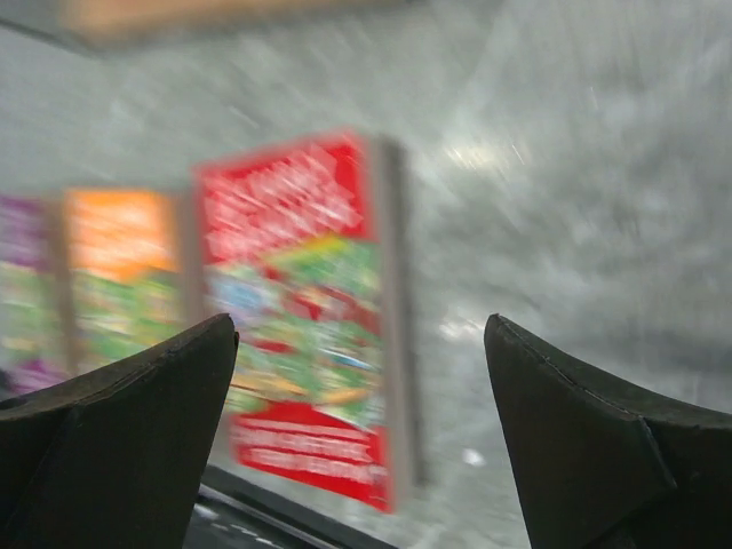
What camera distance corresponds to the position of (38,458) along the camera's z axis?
0.064 m

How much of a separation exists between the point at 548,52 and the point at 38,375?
0.463 m

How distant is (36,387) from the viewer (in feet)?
1.313

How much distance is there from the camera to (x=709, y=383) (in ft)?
0.584

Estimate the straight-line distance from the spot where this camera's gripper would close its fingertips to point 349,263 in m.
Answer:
0.085

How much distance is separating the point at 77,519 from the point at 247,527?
29.6cm

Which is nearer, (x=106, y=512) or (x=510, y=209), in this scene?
(x=106, y=512)

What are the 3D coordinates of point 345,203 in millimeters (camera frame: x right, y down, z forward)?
(-14, -34, 225)

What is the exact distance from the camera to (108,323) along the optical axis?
1.107ft

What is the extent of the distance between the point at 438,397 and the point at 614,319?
95 millimetres

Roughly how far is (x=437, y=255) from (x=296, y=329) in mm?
91

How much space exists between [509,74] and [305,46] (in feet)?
0.382

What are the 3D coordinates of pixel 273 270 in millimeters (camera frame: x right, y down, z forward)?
(-57, -1, 257)

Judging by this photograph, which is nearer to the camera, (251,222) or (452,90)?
(452,90)

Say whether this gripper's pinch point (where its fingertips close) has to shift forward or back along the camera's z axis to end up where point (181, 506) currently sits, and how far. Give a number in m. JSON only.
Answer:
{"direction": "back", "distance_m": 0.041}

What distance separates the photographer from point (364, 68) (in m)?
0.233

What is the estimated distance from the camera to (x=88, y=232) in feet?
1.095

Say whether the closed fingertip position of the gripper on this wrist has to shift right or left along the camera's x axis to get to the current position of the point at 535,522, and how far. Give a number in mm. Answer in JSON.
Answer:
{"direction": "right", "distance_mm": 43}

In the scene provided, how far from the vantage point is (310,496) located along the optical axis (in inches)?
11.48

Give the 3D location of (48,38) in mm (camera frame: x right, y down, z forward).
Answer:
(-268, -192, 366)

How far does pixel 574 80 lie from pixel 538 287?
0.090 meters

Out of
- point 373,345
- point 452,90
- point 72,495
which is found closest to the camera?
point 72,495

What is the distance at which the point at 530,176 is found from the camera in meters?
0.201

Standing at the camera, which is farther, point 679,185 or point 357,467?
point 357,467

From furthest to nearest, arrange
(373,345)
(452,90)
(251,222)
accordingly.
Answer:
(251,222) > (373,345) > (452,90)

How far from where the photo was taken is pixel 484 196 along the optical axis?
0.212 m

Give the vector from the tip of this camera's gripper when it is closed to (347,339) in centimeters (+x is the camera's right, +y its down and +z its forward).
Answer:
(-0.9, 1.7, 8.9)
